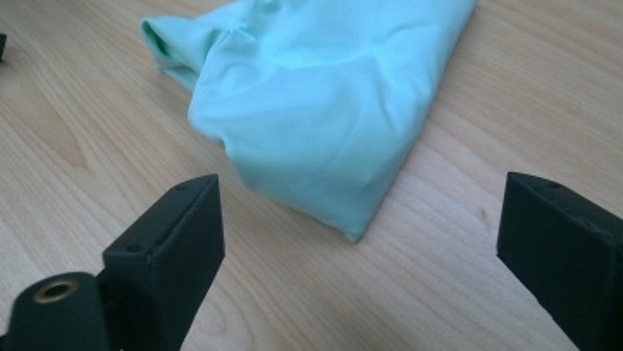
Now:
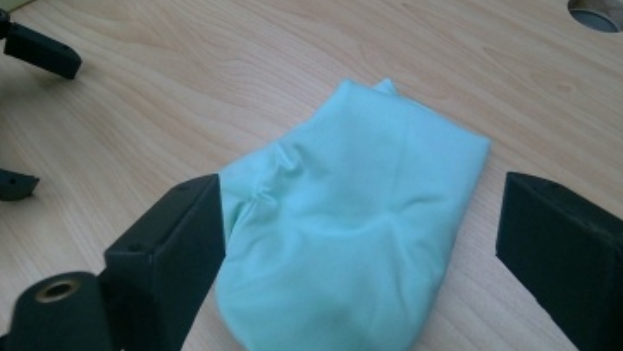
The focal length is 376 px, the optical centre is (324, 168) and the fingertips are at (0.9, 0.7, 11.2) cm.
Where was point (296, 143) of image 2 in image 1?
out of view
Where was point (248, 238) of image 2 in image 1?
[223, 62]
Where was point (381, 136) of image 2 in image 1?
out of view
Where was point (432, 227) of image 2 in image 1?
[420, 53]
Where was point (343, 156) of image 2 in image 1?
out of view
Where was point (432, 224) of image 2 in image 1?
[420, 50]
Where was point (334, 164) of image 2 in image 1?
out of view
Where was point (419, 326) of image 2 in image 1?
[405, 138]
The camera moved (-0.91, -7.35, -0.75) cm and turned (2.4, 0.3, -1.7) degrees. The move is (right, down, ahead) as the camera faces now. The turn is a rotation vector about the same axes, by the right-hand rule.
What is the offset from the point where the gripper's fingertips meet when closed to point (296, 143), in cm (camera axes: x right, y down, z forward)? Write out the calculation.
Same point in image 1: out of view, so can't triangulate
Depth: about 20.5 cm
Right of the camera = (x - centre x) * depth / focal length = (296 - 324) * 20.5 / 376 = -1.5 cm
Down from the camera = (y - centre y) * depth / focal length = (143 - 168) * 20.5 / 376 = -1.4 cm
Offset = (right, down, depth) - fingertips = (-1.5, -1.4, 20.5) - (0.9, 0.7, 11.2) = (-2.4, -2.1, 9.3) cm
Between the fingers? no
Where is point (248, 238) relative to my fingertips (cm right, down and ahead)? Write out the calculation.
Same point in image 1: (223, 62)
Lens distortion: small
With the camera's turn undone = (223, 62) rotated by (-2.4, -0.3, 1.7) degrees = (225, 76)
Disparity in y = 76 - 238 = -162 px
Pixels from centre = 76 - 168 = -92 px
Depth = (focal length * move down - pixels from centre * move ahead) / disparity = (376 * (-7.35) - (-92) * (-0.75)) / (-162) = (-2763.6 - 69) / (-162) = -2832.6 / (-162) = 17.5 cm
Right of the camera = (x - centre x) * depth / focal length = (248 - 324) * 17.5 / 376 = -3.5 cm
Down from the camera = (y - centre y) * depth / focal length = (238 - 168) * 17.5 / 376 = 3.3 cm
Offset = (right, down, depth) - fingertips = (-3.5, 3.3, 17.5) - (0.9, 0.7, 11.2) = (-4.4, 2.6, 6.3) cm
Between the fingers? no
